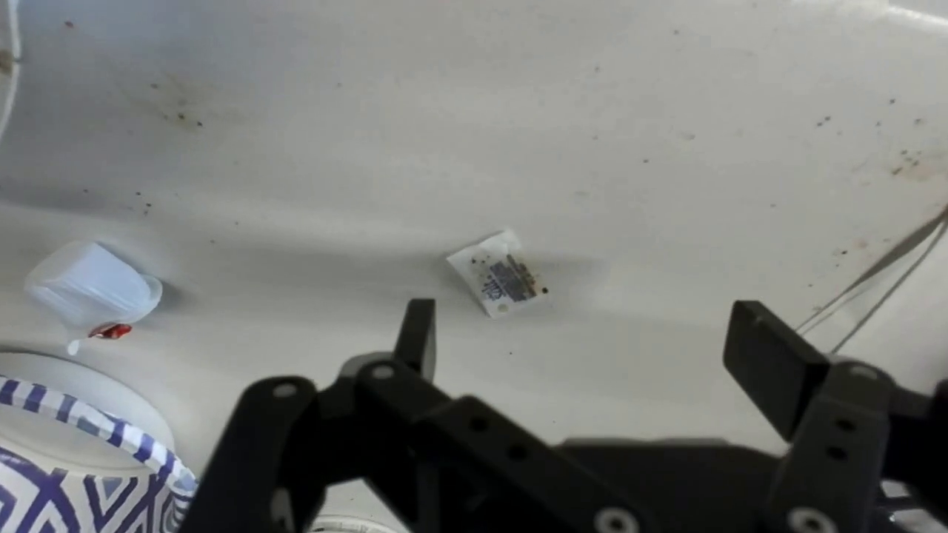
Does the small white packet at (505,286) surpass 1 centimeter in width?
Yes

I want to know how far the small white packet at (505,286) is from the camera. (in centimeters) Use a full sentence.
The camera is separated from the small white packet at (505,286) by 21.1 centimeters.

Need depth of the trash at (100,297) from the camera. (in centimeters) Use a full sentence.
From where the picture was taken, the trash at (100,297) is about 19.5 centimeters away.

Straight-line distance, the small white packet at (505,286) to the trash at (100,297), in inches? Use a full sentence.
A straight line from the small white packet at (505,286) to the trash at (100,297) would be 5.8 inches long.

